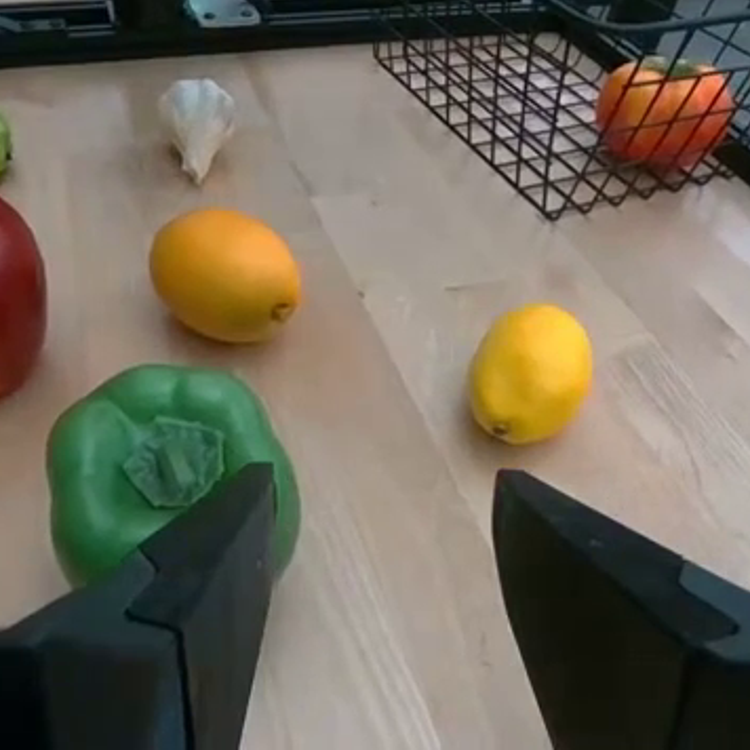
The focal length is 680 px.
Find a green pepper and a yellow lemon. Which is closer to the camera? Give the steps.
Green pepper: pixel (165, 430), depth: about 20.2 cm
Yellow lemon: pixel (529, 371), depth: about 27.7 cm
Depths: 20.2 < 27.7
Closer to the camera: green pepper
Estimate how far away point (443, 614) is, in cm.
24.8
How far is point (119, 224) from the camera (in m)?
0.39
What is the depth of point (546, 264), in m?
0.39
